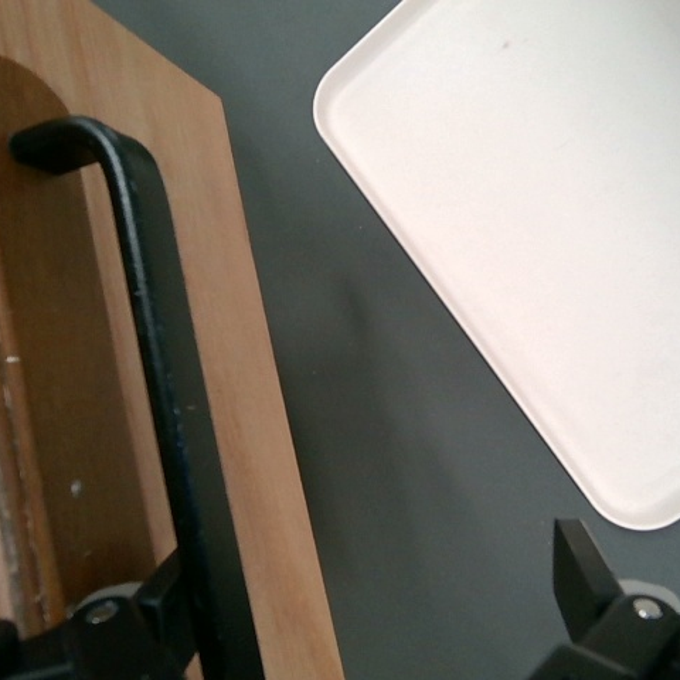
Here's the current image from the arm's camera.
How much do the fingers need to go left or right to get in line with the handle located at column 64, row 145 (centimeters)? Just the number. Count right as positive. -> -8.1
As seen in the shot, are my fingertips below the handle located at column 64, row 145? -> yes
